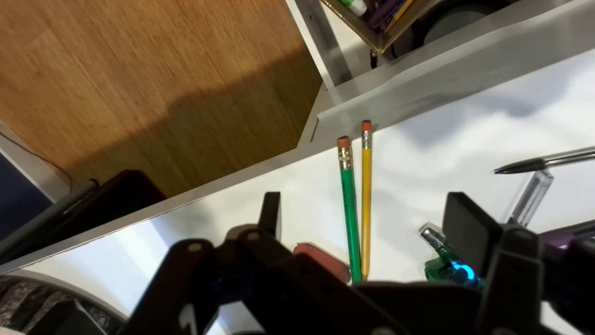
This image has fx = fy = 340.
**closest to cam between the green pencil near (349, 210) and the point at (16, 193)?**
The green pencil near (349, 210) is nearer.

